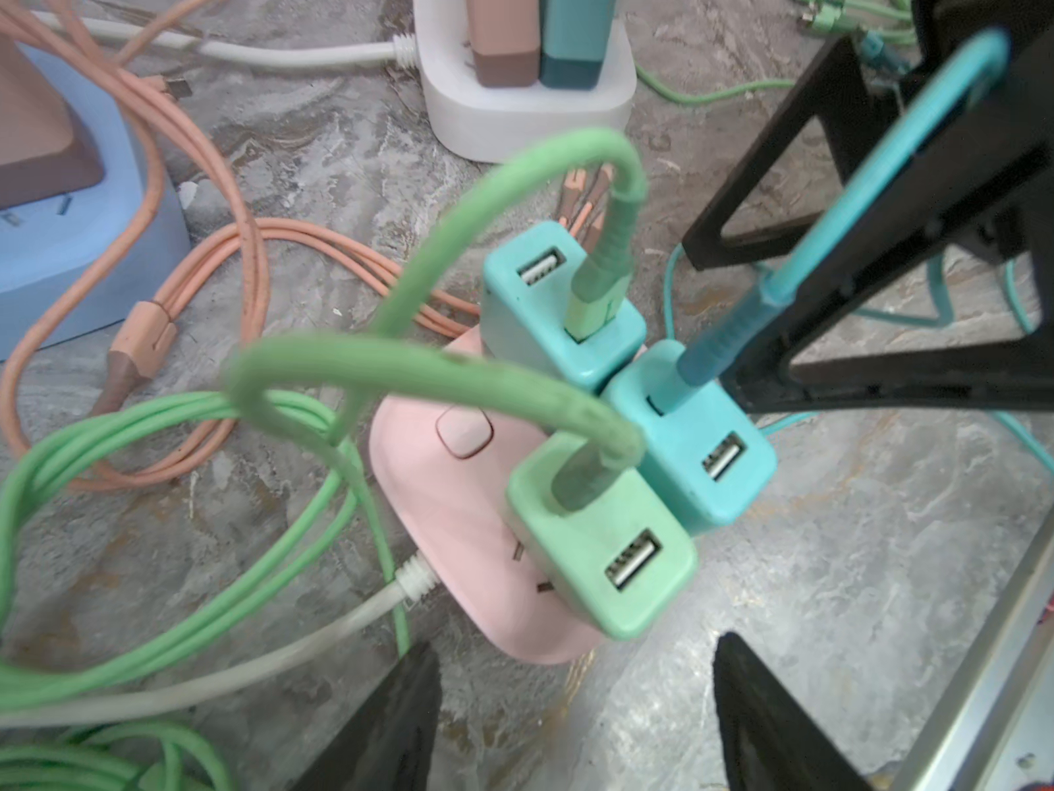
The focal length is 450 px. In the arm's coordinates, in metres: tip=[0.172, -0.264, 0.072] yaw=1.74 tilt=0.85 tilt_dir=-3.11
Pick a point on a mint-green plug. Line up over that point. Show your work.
Mint-green plug: pixel (599, 540)
Going straight down, the gripper lands at: (543, 635)
Gap right in the picture ≈ 0.004 m
Gap up in the picture ≈ 0.022 m
Picture right, in the arm's axes = (cos(yaw), sin(yaw)) = (cos(1.74), sin(1.74)) = (-0.168, 0.986)
Picture up, in the arm's axes = (-sin(yaw), cos(yaw)) = (-0.986, -0.168)
Move = gap right × picture right + gap up × picture up = 0.004 × (-0.168, 0.986) + 0.022 × (-0.986, -0.168) = (-0.022, 0.000) m
Target = tip + move = (0.172, -0.264) + (-0.022, 0.000) = (0.150, -0.264) m
Distance to move = √((-0.022)² + 0.000²) = 0.022 m
Already lined up (within 0.02 m)? 0.022 ≥ 0.02, so no
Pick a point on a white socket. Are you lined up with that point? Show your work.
White socket: pixel (524, 103)
Going straight down, the gripper lands at: (543, 635)
Gap right in the picture ≈ -0.015 m
Gap up in the picture ≈ 0.193 m
Picture right, in the arm's axes = (cos(yaw), sin(yaw)) = (cos(1.74), sin(1.74)) = (-0.168, 0.986)
Picture up, in the arm's axes = (-sin(yaw), cos(yaw)) = (-0.986, -0.168)
Move = gap right × picture right + gap up × picture up = -0.015 × (-0.168, 0.986) + 0.193 × (-0.986, -0.168) = (-0.188, -0.047) m
Target = tip + move = (0.172, -0.264) + (-0.188, -0.047) = (-0.016, -0.311) m
Distance to move = √((-0.188)² + (-0.047)²) = 0.194 m
Lined up (within 0.02 m)? 0.194 ≥ 0.02, so no
